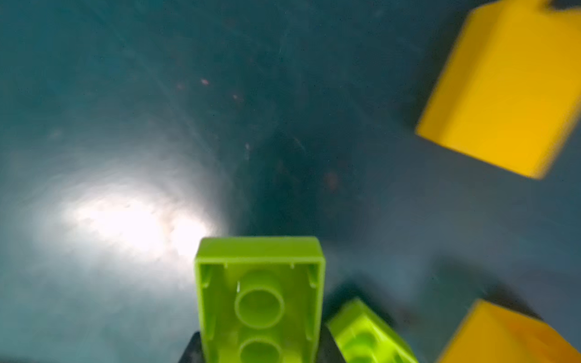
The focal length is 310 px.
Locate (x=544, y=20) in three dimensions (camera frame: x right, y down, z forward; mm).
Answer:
(67, -40, 90)

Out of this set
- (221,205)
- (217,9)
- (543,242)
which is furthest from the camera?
(543,242)

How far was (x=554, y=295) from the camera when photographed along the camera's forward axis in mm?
139

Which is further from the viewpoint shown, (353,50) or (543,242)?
(543,242)

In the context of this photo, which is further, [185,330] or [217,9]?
[185,330]

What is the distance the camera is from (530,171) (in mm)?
104

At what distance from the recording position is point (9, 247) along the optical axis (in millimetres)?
105

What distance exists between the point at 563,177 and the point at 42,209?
0.621 feet

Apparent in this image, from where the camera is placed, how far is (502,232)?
0.127 metres

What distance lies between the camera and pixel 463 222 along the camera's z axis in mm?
124

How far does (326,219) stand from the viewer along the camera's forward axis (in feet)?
0.383

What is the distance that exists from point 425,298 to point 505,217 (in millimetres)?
41

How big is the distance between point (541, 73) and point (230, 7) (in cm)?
9.1

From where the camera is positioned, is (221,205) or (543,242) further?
(543,242)

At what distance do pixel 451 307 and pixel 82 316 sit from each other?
0.152 metres

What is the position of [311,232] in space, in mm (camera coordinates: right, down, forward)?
(7, 18, 118)

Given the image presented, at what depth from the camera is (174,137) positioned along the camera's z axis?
101 millimetres

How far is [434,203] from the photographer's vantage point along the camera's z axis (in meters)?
0.120

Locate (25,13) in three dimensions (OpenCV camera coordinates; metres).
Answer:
(-0.082, -0.049, 0.083)

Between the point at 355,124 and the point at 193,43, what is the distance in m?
0.059

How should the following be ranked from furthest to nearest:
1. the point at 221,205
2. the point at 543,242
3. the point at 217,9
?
the point at 543,242
the point at 221,205
the point at 217,9

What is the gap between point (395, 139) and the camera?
110 millimetres
